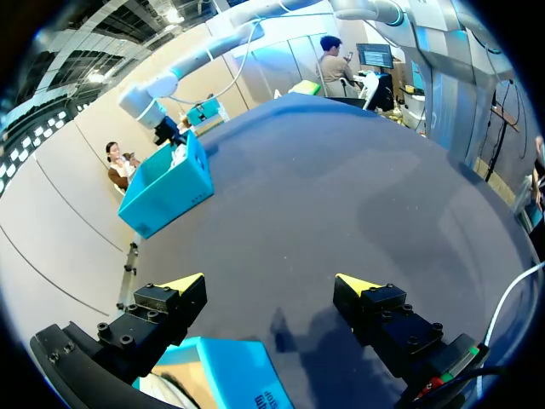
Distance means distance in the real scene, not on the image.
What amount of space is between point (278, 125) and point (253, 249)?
540mm

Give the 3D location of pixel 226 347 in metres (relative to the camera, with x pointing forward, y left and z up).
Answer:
(0.146, 0.047, -0.147)

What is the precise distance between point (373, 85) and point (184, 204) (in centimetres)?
127.6

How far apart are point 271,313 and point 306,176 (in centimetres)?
31.1

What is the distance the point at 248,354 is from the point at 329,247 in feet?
0.697

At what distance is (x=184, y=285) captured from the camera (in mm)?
86

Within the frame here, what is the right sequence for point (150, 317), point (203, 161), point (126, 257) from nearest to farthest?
point (150, 317) → point (203, 161) → point (126, 257)

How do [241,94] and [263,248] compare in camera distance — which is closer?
[263,248]

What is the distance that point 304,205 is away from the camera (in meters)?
0.370

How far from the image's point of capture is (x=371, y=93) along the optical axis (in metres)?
0.846

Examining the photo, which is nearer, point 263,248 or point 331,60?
point 263,248

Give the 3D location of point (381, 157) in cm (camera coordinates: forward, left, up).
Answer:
(38.0, -28.0, 13.0)

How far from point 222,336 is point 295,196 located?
1.052 feet

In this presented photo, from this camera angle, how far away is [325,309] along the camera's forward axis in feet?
0.751

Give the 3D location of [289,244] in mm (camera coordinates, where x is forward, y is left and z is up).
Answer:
(324, -34, -66)

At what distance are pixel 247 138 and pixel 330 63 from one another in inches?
62.56

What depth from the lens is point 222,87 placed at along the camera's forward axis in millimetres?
1889

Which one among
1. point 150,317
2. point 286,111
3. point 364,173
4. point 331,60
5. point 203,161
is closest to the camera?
point 150,317

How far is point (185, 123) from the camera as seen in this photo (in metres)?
1.559

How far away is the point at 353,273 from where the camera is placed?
0.814 feet

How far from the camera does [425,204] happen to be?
0.856ft

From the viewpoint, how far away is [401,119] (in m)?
1.734

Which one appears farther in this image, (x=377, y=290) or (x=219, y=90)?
(x=219, y=90)
